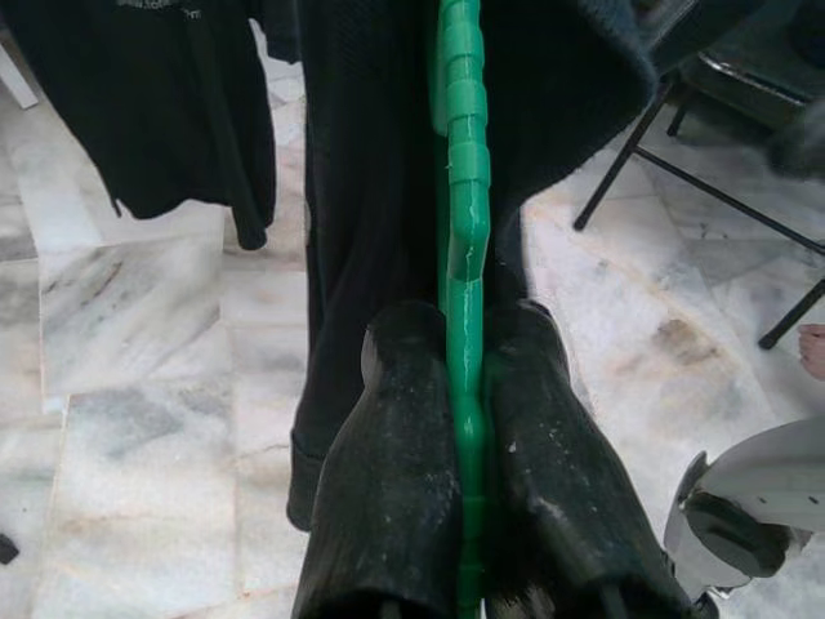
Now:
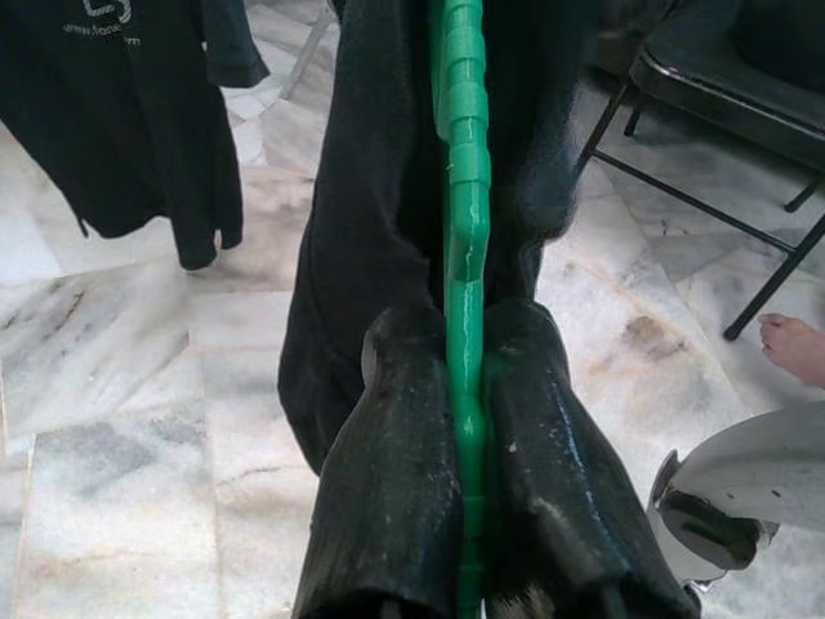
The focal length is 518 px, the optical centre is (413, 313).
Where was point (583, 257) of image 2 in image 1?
[617, 256]
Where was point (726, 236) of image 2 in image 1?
[768, 242]
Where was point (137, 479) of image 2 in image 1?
[163, 445]
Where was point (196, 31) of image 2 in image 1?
[245, 5]
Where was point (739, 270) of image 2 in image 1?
[780, 278]
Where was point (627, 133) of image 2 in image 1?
[670, 132]
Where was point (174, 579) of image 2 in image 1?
[193, 544]
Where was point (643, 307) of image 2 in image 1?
[677, 310]
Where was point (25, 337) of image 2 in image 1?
[65, 301]
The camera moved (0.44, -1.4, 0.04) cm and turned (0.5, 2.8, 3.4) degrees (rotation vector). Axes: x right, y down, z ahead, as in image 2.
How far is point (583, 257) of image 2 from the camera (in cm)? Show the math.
Same point in image 1: (617, 256)
Lens distortion: small
With the camera's turn undone = (617, 256) rotated by (-0.5, -2.8, -3.4) degrees = (585, 251)
Disparity in y = 251 - 257 = -6 px, too small to triangulate
Depth ≈ 104.3 cm
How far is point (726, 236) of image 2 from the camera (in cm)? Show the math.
Same point in image 1: (768, 242)
Lens distortion: small
With the camera's turn undone = (768, 242) rotated by (-0.5, -2.8, -3.4) degrees = (727, 229)
Disparity in y = 229 - 236 = -7 px, too small to triangulate
Depth ≈ 109.0 cm
